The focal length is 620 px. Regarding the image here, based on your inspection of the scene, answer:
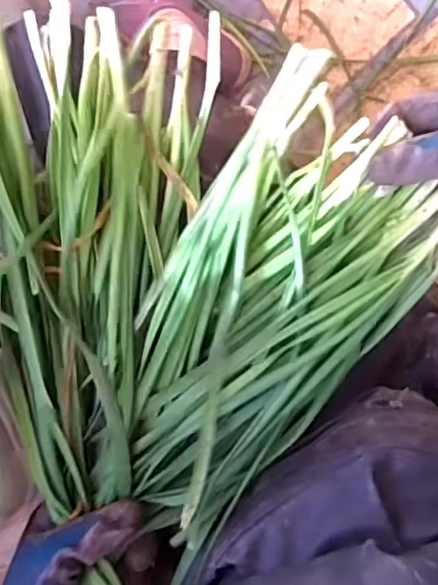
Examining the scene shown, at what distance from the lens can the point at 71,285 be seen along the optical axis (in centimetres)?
36.9

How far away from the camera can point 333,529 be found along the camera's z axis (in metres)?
0.360

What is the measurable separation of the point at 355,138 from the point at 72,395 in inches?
9.25

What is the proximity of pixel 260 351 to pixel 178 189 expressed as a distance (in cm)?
11.0

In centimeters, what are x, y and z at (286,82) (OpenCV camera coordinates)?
(3.8, -11.6, 33.6)

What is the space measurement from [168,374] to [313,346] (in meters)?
0.090

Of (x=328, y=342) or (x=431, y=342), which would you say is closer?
(x=328, y=342)

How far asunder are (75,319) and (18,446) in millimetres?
94

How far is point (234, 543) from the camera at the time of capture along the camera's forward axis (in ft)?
1.221

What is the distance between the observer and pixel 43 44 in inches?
14.37

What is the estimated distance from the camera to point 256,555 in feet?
1.210

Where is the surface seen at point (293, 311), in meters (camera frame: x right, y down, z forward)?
(0.045, 0.011, 0.363)

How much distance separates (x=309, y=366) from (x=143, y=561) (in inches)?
6.66

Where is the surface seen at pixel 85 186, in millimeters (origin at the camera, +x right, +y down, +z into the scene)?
(-77, -62, 361)

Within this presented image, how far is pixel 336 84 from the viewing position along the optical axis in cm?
75.3

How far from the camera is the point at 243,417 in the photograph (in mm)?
377

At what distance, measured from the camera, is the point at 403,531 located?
350mm

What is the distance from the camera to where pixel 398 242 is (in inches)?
14.17

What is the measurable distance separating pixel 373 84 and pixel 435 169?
45.7 centimetres
